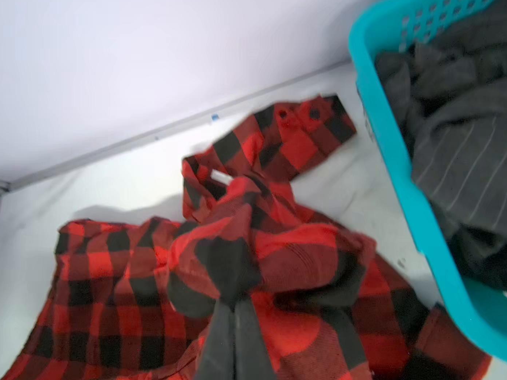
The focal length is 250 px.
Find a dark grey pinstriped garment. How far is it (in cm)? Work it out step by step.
Location: (486, 91)
Edge pixels: (480, 13), (480, 280)
Apparent size = 280 - 13 = 267 px
Actual size ~ 21.2 cm
Depth = focal length * actual size / apparent size = 250 * 21.2 / 267 = 19.9 cm
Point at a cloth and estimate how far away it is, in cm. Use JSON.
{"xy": [152, 338], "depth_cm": 32.8}
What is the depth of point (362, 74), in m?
0.21
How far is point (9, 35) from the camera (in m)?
0.26
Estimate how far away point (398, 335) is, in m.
0.23
